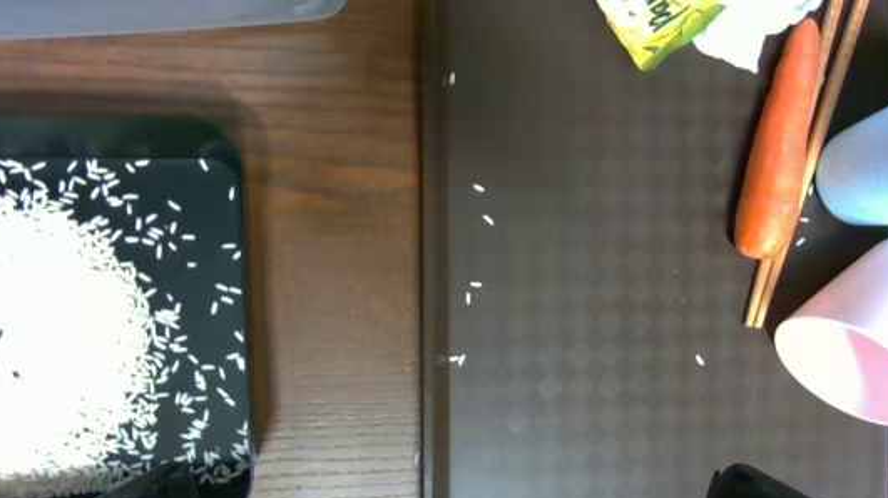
Please indicate whether the carrot near (768, 206) is to the left or right of the robot's gripper in the image.
[A] left
[B] right
Answer: [B]
Does a forward translation of 0.1 metres carry the gripper's fingertips past the point level with the carrot near (768, 206)?
[A] Yes
[B] No
Answer: [B]
